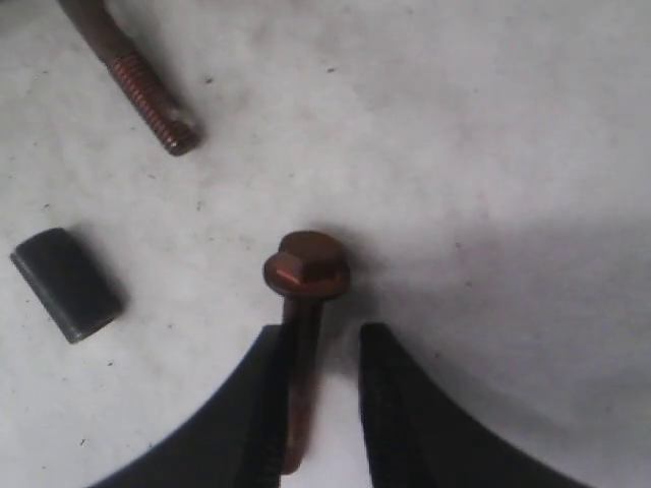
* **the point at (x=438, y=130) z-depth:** 0.099 meters.
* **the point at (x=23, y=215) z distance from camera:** 0.167 meters.
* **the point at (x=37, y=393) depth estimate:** 0.198 meters.
